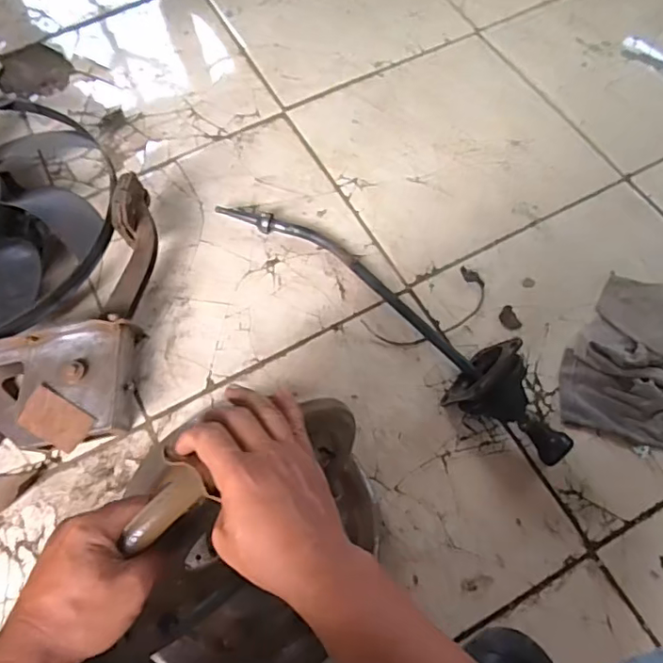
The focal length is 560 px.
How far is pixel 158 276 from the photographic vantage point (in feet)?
2.694

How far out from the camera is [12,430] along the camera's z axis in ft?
2.227

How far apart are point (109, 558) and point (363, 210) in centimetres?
62.8

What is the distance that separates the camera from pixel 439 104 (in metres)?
0.913

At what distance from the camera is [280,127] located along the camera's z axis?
3.017 ft

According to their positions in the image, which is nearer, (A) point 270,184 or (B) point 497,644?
(B) point 497,644

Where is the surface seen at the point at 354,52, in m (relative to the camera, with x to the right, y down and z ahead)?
(0.040, -0.484, 0.970)

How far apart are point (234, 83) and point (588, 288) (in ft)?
2.175

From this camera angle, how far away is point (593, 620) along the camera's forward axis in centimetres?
62.5

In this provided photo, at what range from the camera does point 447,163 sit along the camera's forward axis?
872 mm

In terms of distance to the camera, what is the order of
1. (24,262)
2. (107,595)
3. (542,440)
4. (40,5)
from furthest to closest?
(40,5) > (24,262) > (542,440) > (107,595)

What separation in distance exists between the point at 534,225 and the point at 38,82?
2.847 ft

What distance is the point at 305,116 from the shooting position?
3.018 feet

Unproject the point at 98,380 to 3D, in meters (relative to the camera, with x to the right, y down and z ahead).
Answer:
(-0.287, 0.061, 0.689)

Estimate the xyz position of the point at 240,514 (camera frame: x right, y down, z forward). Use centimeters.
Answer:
(-5.6, 11.2, 34.4)

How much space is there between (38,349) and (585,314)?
0.718 metres

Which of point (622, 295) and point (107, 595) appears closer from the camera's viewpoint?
point (107, 595)

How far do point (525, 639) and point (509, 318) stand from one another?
39.1 centimetres

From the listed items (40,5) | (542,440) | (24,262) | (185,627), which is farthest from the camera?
(40,5)

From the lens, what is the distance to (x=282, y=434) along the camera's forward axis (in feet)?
1.281

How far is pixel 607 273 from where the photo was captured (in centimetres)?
79.3

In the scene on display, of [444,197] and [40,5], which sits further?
[40,5]

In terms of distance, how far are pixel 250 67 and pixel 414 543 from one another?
2.647 ft
